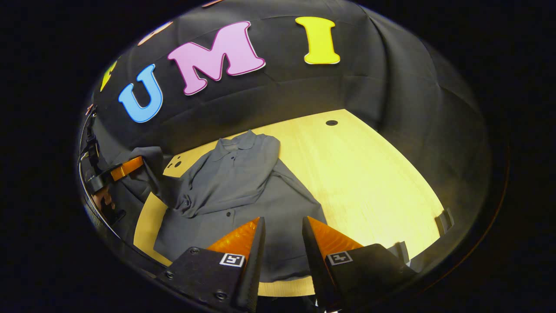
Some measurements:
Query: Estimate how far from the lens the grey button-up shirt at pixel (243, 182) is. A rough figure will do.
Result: approx. 0.37 m
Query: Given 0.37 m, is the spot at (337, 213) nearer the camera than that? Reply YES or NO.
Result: YES
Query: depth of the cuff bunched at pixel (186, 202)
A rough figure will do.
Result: approx. 0.36 m
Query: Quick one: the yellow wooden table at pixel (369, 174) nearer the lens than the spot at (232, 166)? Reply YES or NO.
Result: YES
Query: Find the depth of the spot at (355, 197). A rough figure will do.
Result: approx. 0.27 m
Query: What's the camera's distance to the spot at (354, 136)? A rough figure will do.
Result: approx. 0.45 m
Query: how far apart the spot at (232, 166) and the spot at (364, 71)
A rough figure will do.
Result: approx. 0.76 m
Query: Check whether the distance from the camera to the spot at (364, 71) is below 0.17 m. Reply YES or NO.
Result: NO
